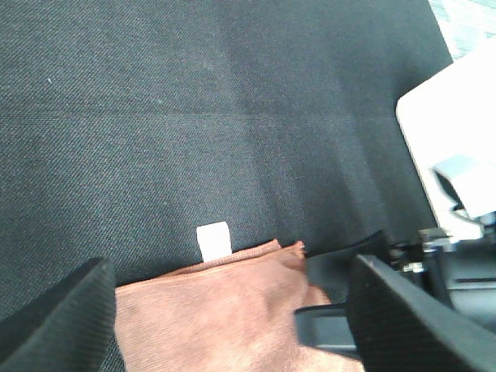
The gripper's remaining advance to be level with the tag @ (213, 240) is 18 cm.
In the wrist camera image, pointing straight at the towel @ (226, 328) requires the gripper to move down.
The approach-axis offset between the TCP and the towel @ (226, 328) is 14 cm.
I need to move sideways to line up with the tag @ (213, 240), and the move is 1 cm left.
